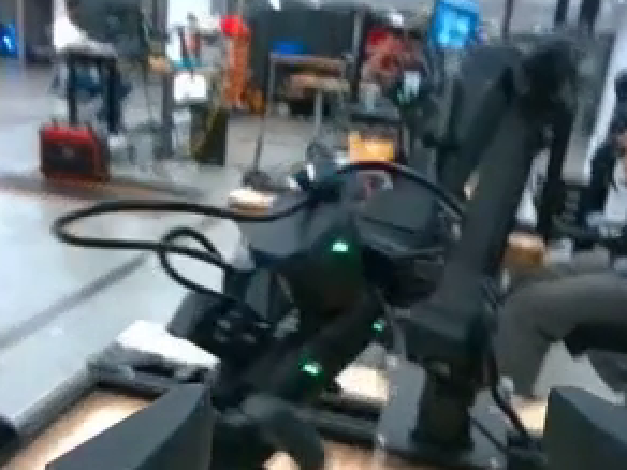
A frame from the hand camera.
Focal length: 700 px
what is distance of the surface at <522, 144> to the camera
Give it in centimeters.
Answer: 52.6 centimetres.
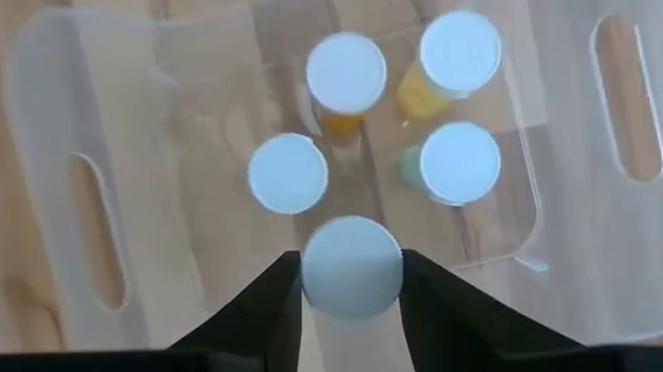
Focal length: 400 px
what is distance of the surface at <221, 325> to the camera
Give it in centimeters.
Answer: 6.4 centimetres.
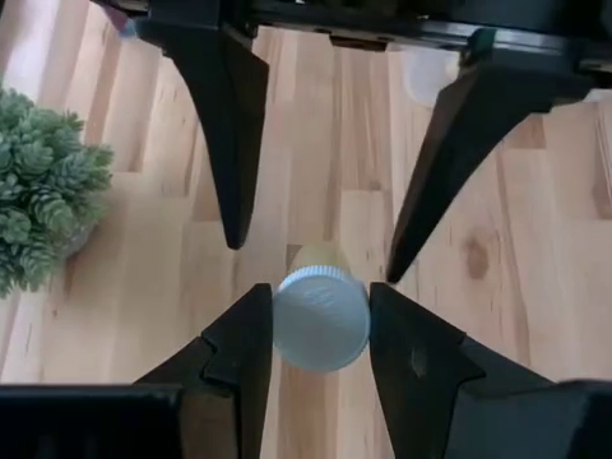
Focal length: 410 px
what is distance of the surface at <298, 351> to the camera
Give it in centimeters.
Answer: 10.3 centimetres.
